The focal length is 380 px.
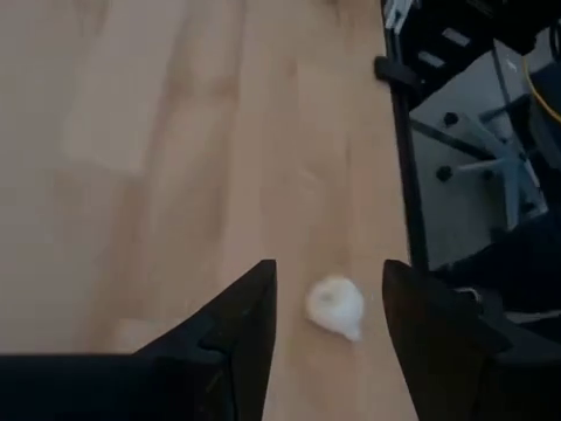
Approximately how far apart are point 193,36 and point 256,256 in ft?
0.541

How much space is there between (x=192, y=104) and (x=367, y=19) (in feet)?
0.788

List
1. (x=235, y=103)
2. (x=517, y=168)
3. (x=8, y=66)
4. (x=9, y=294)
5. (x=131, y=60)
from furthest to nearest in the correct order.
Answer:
(x=517, y=168) → (x=235, y=103) → (x=131, y=60) → (x=8, y=66) → (x=9, y=294)

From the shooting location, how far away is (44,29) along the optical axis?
22.5 centimetres

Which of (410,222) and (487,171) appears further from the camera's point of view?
(487,171)

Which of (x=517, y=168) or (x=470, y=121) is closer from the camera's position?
(x=517, y=168)

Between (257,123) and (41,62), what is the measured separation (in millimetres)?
131

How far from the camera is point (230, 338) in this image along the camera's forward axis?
0.063m

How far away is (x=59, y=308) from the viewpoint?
17.7 cm

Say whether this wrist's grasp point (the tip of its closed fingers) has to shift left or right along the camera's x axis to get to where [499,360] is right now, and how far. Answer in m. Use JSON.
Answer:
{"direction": "right", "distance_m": 0.017}

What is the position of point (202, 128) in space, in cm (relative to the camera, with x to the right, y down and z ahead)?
(-5.0, -5.3, 24.8)

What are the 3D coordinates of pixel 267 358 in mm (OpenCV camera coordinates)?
(-3, 35, 89)

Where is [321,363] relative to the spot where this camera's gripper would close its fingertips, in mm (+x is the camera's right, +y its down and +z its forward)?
(9, 71, 114)

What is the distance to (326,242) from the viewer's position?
25.8 cm

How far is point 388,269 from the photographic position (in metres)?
0.102

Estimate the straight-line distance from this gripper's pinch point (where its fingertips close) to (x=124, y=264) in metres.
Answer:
0.129

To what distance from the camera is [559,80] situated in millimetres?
1438

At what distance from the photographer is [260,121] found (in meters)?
0.272

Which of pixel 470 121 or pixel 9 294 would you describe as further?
pixel 470 121

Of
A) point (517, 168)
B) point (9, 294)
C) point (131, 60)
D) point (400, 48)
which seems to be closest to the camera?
point (9, 294)

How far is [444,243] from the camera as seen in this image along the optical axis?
5.200 ft

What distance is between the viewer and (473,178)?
1869mm

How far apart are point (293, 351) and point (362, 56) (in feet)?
0.914

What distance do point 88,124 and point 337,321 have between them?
0.177m

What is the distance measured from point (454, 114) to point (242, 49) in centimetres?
203.9

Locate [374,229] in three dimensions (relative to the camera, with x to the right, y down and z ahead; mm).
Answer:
(71, 15, 282)

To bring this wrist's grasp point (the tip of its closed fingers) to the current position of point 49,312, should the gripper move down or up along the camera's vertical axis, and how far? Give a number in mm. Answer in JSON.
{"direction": "down", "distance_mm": 26}
